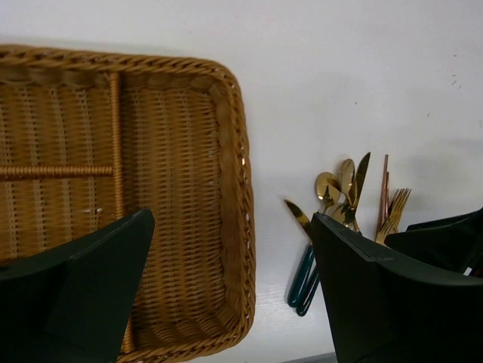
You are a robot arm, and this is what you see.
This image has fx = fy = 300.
Is the wicker tray at pixel column 235, row 174 on the gripper's line, within 50 mm? -> No
Robot self-check: advance 200 mm in gripper direction; still short of the wicker tray at pixel column 235, row 174? -> No
